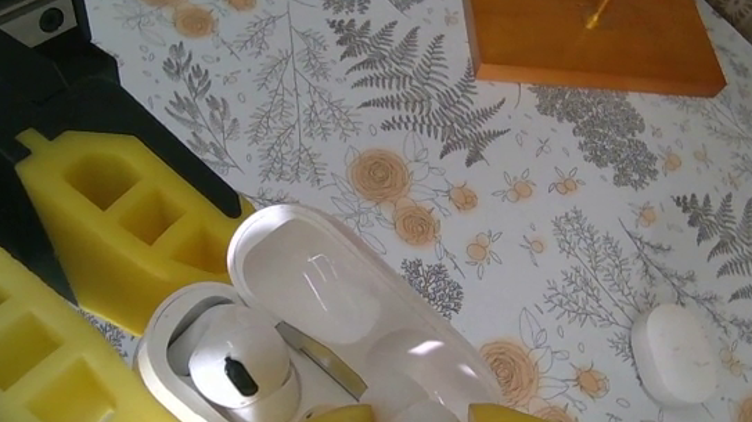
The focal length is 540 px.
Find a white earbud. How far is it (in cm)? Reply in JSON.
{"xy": [241, 371], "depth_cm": 8.3}
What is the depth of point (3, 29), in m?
0.110
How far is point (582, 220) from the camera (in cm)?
37.4
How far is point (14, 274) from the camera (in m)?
0.087
